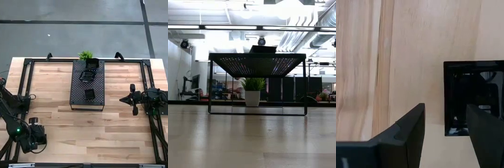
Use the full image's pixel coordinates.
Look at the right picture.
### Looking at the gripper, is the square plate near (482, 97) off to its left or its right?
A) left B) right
B)

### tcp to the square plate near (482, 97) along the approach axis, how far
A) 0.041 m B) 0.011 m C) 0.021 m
C)

